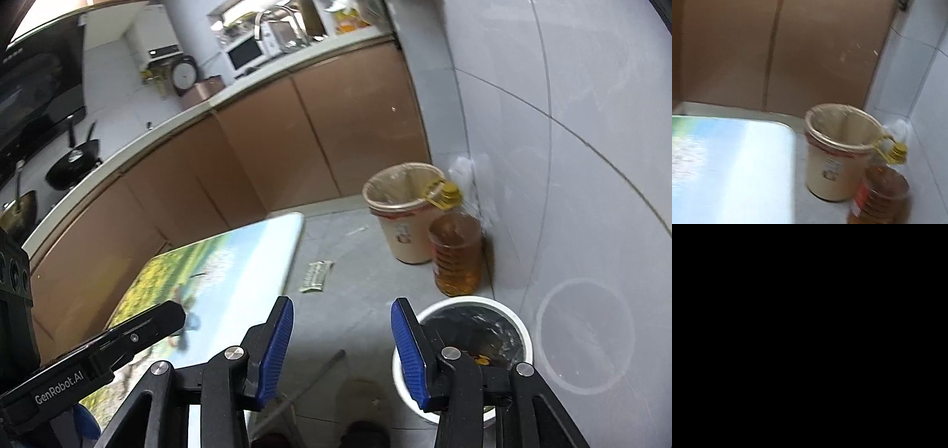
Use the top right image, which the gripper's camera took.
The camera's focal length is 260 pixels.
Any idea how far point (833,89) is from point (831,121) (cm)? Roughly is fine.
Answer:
23cm
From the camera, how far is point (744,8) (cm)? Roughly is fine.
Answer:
100cm
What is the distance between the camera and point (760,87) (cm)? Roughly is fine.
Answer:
117cm
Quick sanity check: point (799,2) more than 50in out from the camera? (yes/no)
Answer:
no
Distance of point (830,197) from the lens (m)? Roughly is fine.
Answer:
0.89m
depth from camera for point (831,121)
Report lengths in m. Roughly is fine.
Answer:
0.96m
